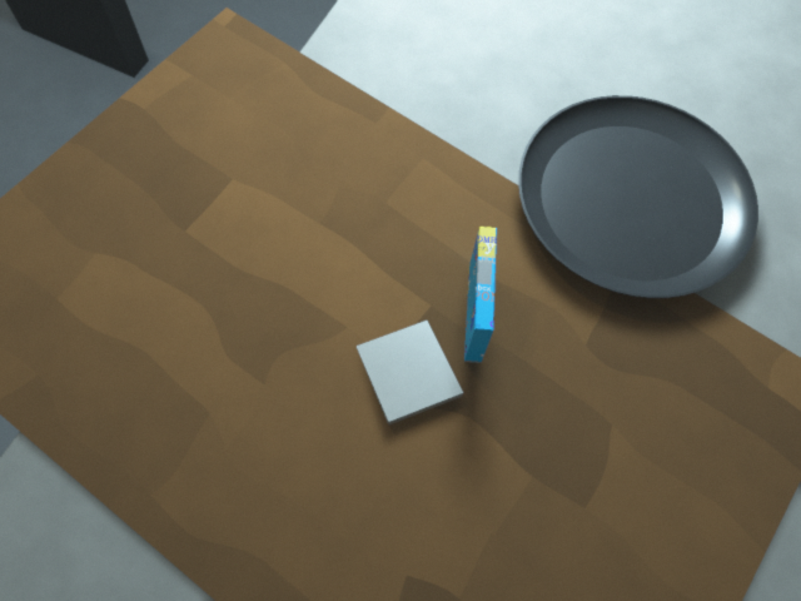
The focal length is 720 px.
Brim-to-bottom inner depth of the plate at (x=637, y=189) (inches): 0.6
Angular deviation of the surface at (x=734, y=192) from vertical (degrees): 59
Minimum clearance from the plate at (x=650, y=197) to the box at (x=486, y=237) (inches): 1.9
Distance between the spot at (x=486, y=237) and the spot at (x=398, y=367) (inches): 4.8
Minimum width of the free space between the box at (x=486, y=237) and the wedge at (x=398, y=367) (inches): 0.5
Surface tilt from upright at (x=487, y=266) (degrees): 89
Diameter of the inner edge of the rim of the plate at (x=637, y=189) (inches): 8.0
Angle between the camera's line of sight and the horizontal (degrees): 65
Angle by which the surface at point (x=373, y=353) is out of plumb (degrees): 82
